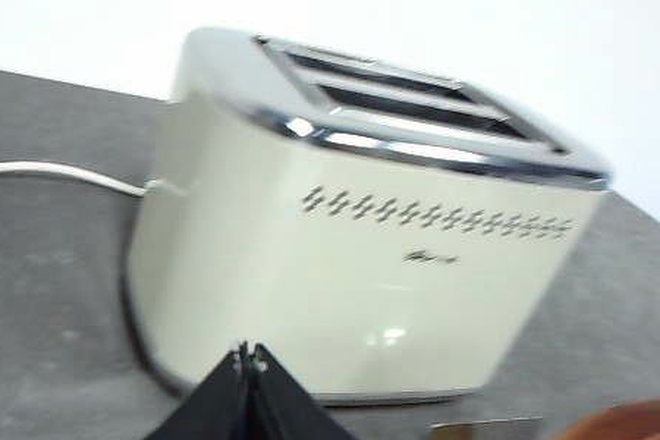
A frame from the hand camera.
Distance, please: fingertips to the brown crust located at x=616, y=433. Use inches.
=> 6.8 inches.
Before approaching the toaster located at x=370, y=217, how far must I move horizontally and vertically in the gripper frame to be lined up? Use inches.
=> 2.3 inches right; 1.3 inches down.
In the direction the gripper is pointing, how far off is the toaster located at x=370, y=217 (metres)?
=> 0.189 metres.
